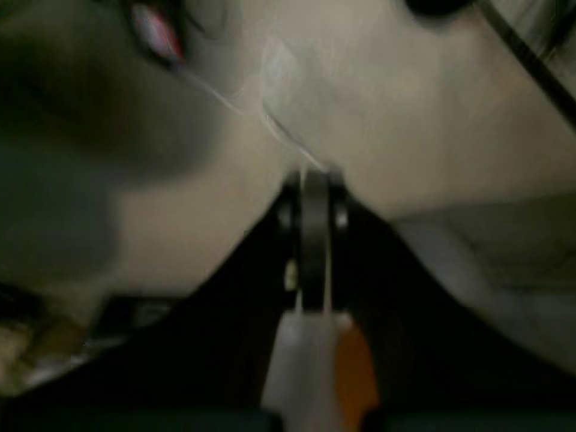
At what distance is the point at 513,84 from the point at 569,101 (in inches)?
1.67

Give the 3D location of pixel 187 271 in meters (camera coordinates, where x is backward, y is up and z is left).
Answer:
(-0.353, -0.058, 0.103)

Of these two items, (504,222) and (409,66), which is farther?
(504,222)

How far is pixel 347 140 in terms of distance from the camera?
24.2 cm

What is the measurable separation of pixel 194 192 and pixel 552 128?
280 millimetres

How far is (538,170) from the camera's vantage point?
235mm

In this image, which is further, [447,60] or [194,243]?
[194,243]

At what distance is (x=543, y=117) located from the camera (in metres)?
0.212

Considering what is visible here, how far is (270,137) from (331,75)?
0.063 meters

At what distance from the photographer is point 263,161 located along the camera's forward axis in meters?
0.262

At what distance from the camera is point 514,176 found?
24.2 cm

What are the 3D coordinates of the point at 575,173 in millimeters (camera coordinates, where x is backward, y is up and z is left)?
(-232, 33, -222)

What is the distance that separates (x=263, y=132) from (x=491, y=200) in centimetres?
19.2

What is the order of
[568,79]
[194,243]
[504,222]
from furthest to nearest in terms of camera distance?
1. [194,243]
2. [504,222]
3. [568,79]

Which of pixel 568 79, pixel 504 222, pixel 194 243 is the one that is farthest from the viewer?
pixel 194 243

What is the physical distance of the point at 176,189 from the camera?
29.0 cm

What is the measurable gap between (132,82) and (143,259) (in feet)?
0.589

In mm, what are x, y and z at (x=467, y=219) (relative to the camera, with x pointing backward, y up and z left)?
(-271, -3, -156)

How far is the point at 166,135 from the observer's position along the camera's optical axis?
0.259 m

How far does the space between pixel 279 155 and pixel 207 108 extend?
0.061m

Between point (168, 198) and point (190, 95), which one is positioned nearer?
point (190, 95)

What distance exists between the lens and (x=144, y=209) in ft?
1.011

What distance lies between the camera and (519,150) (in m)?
0.229
